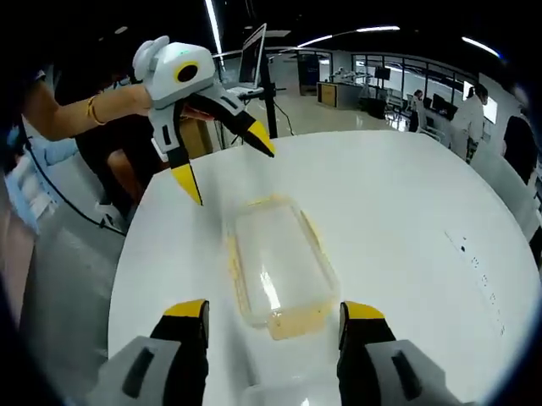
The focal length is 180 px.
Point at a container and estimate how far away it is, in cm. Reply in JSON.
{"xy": [279, 266], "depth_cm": 20.5}
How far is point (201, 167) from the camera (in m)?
0.41
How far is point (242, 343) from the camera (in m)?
0.14
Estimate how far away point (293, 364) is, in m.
0.12
